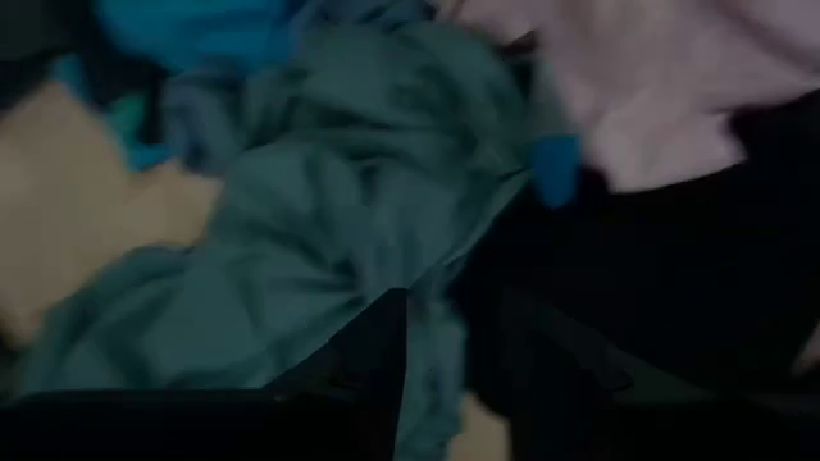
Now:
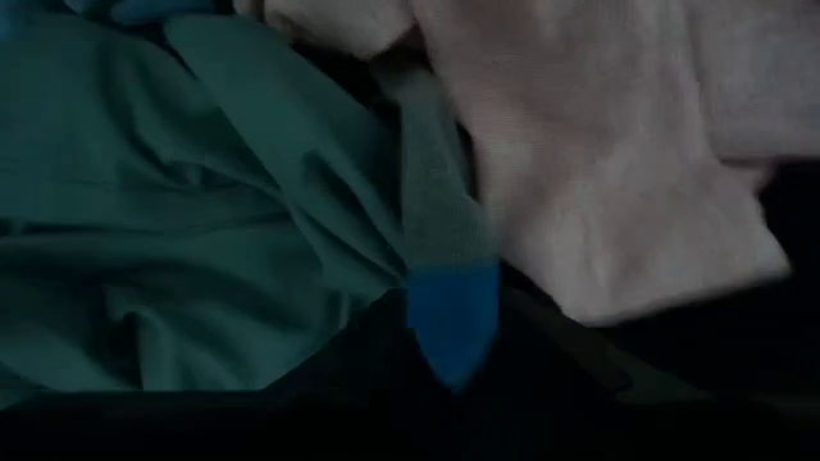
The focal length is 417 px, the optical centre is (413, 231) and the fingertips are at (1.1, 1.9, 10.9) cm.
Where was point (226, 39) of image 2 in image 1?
[439, 32]
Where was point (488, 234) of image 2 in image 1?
[572, 123]
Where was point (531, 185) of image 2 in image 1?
[591, 113]
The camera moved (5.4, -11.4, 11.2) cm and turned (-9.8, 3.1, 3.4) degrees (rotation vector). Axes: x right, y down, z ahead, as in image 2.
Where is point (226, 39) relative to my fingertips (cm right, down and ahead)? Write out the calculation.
In image 1: (439, 32)
Lens distortion: small
Without the rotation = (439, 32) rotated by (9.8, -3.1, -3.4) degrees = (403, -65)
Shift in x = 403 - 226 = 177 px
Pixels from centre = 403 - 413 = -10 px
Depth = (focal length * move right - pixels from centre * move ahead) / shift = (417 * 5.4 - (-10) * 11.2) / 177 = (2251.8 - (-112)) / 177 = 2363.8 / 177 = 13.4 cm
Right of the camera = (x - centre x) * depth / focal length = (226 - 413) * 13.4 / 417 = -6.0 cm
Down from the camera = (y - centre y) * depth / focal length = (39 - 231) * 13.4 / 417 = -6.2 cm
From the fingertips = (right, down, depth) - fingertips = (-6.0, -6.2, 13.4) - (1.1, 1.9, 10.9) = (-7.1, -8.1, 2.5) cm
Would the fingertips close on that exact spot? no
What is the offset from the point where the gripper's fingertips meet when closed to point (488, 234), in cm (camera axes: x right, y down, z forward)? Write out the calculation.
In image 1: (572, 123)
Lens distortion: small
Without the rotation = (572, 123) rotated by (9.8, -3.1, -3.4) degrees = (547, 36)
Shift in y = 36 - 234 = -198 px
Pixels from centre = 36 - 231 = -195 px
Depth = (focal length * move down - pixels from centre * move ahead) / shift = (417 * (-11.4) - (-195) * 11.2) / (-198) = (-4753.8 - (-2184)) / (-198) = -2569.8 / (-198) = 13.0 cm
Right of the camera = (x - centre x) * depth / focal length = (488 - 413) * 13.0 / 417 = 2.3 cm
Down from the camera = (y - centre y) * depth / focal length = (234 - 231) * 13.0 / 417 = 0.1 cm
From the fingertips = (right, down, depth) - fingertips = (2.3, 0.1, 13.0) - (1.1, 1.9, 10.9) = (1.2, -1.8, 2.1) cm
Would the fingertips close on that exact spot? no
